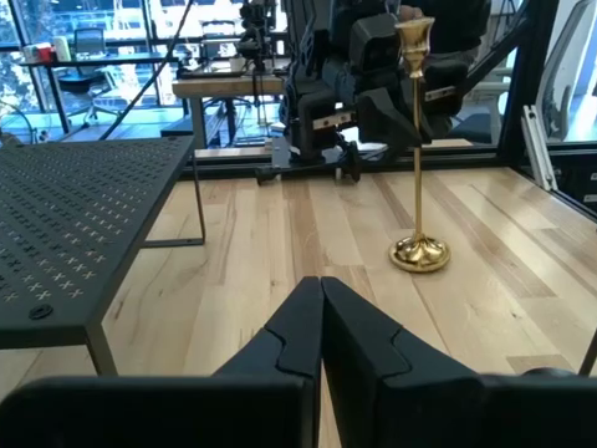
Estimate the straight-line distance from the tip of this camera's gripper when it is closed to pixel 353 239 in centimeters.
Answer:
41.4

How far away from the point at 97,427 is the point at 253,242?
0.485 meters

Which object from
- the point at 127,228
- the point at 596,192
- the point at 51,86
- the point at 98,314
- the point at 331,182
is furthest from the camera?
the point at 51,86

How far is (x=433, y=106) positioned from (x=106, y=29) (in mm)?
4112

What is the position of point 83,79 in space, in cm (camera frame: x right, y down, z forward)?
(-206.1, -139.1, 378.9)

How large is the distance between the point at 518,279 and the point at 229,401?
465 mm

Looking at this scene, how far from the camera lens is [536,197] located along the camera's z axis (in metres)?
0.617

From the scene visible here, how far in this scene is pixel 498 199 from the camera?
0.612m

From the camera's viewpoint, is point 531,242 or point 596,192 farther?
point 596,192

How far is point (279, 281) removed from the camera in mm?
440

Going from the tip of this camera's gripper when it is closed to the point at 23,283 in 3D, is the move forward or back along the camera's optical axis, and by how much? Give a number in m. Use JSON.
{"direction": "forward", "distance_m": 0.095}

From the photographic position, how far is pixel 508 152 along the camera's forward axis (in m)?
0.724

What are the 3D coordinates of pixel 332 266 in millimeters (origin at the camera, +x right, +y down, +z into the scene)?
(39, 49, 463)

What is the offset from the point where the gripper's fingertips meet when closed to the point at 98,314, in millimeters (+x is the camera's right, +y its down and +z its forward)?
(-102, 23, 79)

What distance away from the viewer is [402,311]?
39.0 cm

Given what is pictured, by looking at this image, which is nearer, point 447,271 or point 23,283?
point 23,283

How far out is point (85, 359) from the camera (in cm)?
34.3

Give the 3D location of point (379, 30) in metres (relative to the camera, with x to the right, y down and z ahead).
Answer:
(0.085, -0.203, 0.426)

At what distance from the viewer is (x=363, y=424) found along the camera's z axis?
0.224 feet

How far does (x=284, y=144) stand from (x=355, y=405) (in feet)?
2.456

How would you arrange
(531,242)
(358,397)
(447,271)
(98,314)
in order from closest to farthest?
(358,397) → (98,314) → (447,271) → (531,242)

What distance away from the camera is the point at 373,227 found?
1.789ft

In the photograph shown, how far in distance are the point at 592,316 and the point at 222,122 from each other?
279.8 centimetres

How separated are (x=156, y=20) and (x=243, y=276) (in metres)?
3.967

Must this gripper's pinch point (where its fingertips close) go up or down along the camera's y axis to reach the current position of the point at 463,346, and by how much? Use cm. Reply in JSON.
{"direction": "down", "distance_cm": 8.4}

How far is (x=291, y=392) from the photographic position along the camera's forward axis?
0.035m

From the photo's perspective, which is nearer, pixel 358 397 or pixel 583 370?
pixel 358 397
